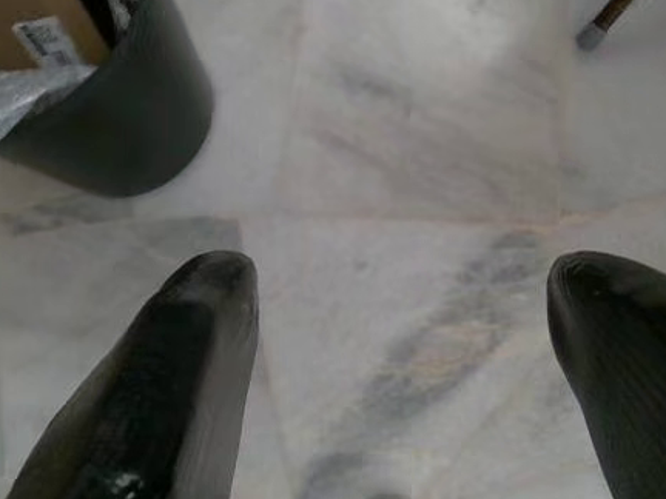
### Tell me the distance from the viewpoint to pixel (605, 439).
about 8.8 cm

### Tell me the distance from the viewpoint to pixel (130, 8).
about 50.1 cm

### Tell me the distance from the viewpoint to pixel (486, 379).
about 67.3 cm

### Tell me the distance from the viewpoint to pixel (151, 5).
about 50.5 cm

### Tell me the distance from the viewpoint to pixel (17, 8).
about 56.6 cm

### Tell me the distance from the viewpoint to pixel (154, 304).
about 7.3 cm

